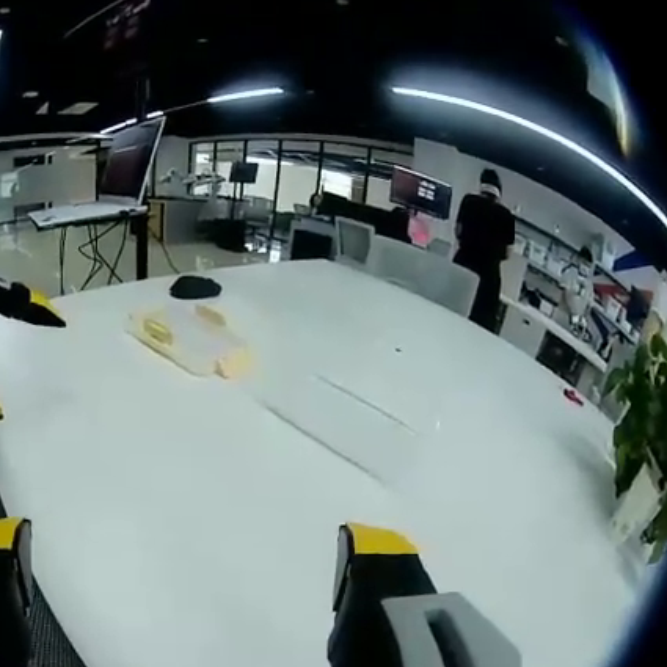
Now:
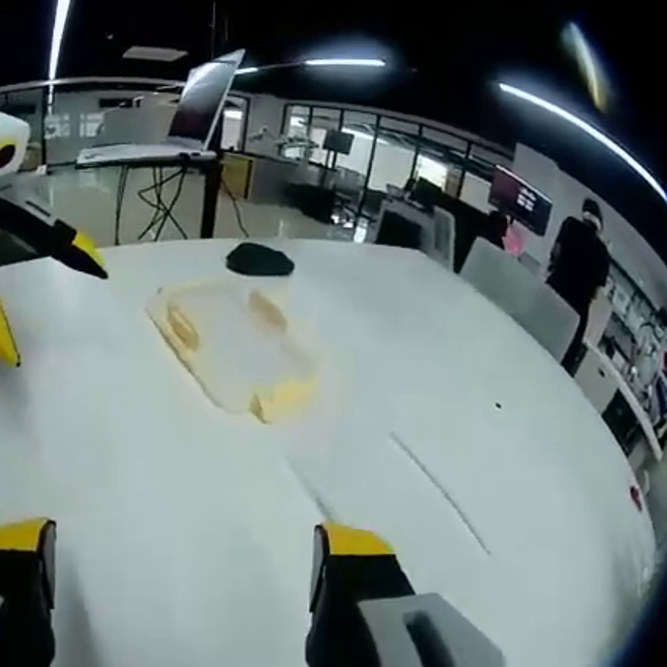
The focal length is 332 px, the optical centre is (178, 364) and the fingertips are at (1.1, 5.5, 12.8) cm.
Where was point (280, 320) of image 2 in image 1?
[221, 320]
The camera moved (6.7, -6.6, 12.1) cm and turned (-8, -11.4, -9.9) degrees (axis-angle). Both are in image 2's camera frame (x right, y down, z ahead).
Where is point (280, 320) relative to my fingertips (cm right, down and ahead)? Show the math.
Same point in image 1: (221, 320)
Lens distortion: small
Without the rotation = (221, 320) rotated by (8, 11.4, 9.9) degrees = (305, 283)
Disparity in y = 283 - 320 = -37 px
Pixels from centre = 283 - 364 = -81 px
Depth = (focal length × move down - pixels from centre × move ahead) / disparity = (332 × (-6.6) - (-81) × 12.1) / (-37) = (-2191.2 - (-980.1)) / (-37) = -1211.1 / (-37) = 32.7 cm
Right of the camera ≈ 10.4 cm
Down from the camera ≈ -4.5 cm
From the fingertips = (right, down, depth) - fingertips = (10.4, -4.5, 32.7) - (1.1, 5.5, 12.8) = (9.3, -10.0, 19.9) cm
Between the fingers? no
